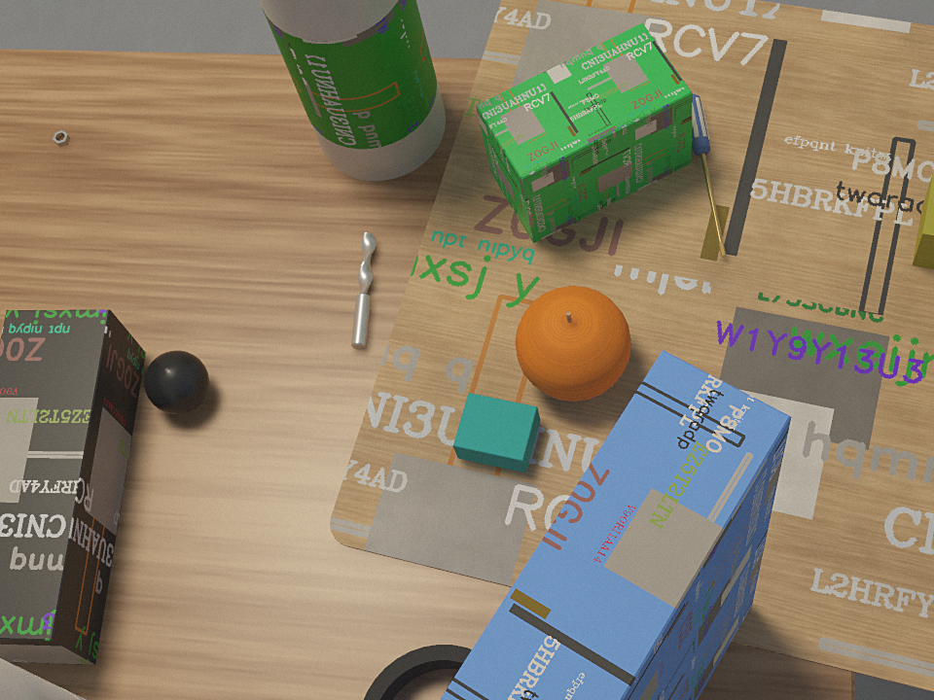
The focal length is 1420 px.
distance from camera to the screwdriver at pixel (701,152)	91.1 cm.
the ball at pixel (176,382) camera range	86.3 cm.
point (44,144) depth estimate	99.5 cm.
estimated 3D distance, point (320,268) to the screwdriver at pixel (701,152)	25.7 cm.
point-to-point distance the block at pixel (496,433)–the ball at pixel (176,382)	19.8 cm.
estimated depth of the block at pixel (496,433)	83.6 cm.
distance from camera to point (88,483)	82.5 cm.
